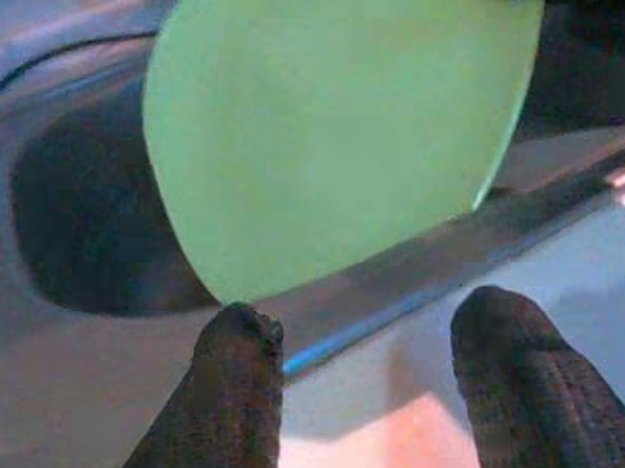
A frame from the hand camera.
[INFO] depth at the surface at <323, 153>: 245 millimeters
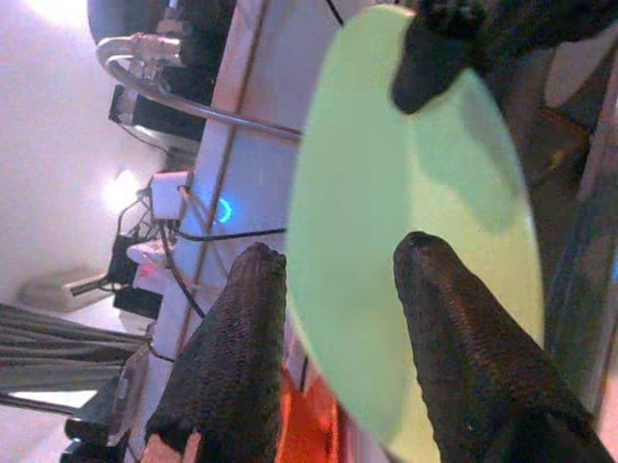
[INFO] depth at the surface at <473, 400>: 62 millimeters
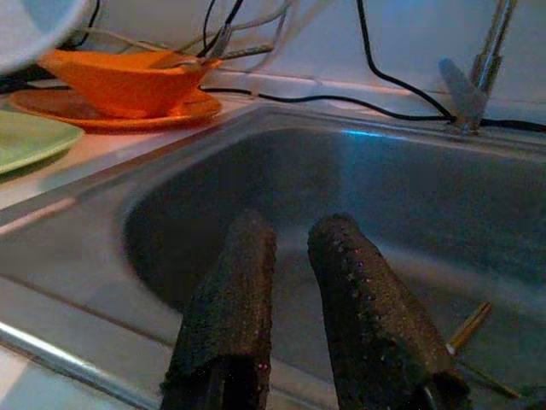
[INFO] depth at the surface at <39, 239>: 161 millimeters
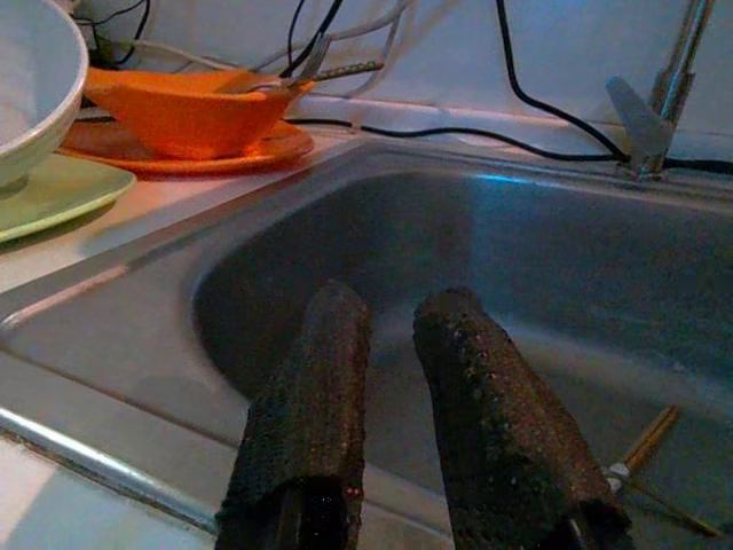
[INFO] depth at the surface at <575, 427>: 64 millimeters
